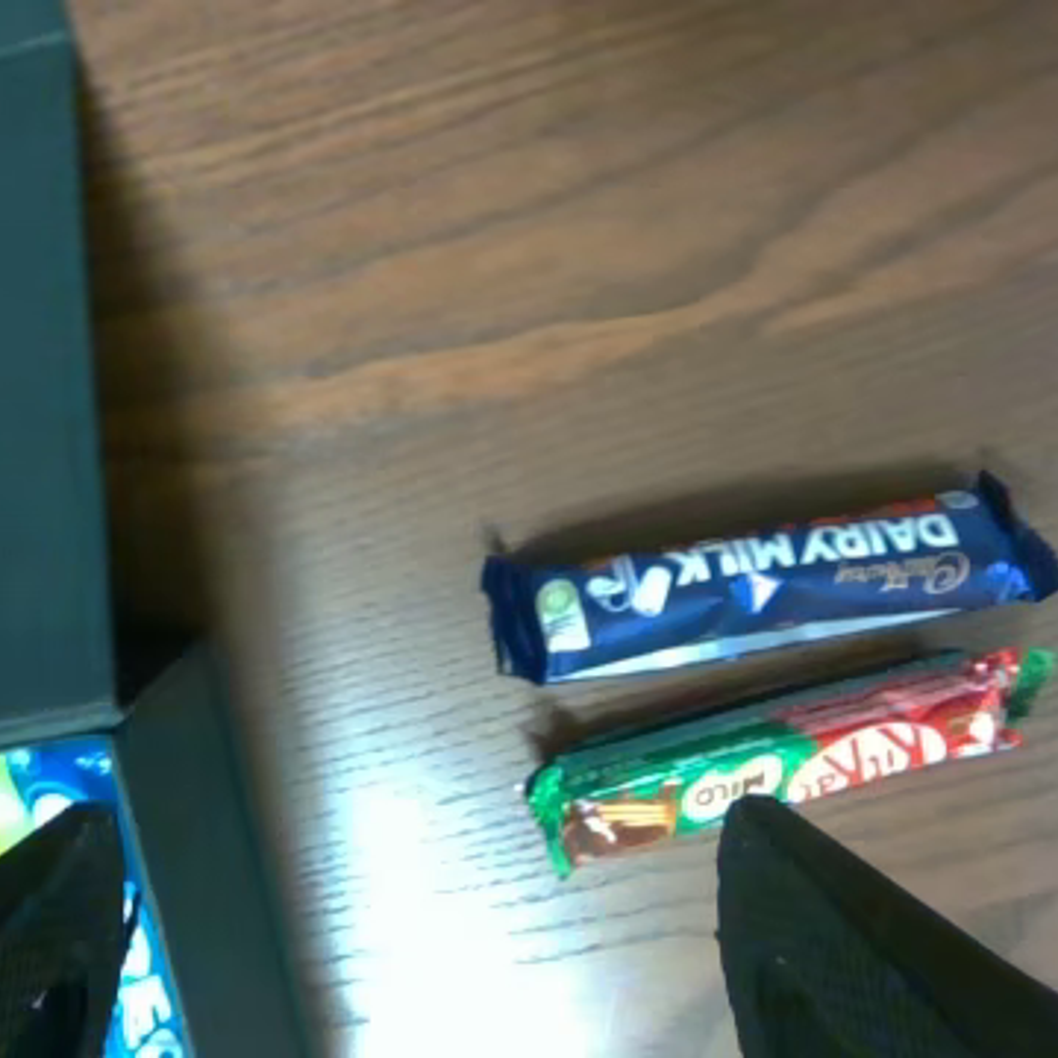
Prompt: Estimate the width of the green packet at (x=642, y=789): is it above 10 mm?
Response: Yes

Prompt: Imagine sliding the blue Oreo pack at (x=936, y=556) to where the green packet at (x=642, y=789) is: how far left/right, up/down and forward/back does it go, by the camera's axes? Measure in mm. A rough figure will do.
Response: Left 71 mm; down 63 mm; forward 15 mm

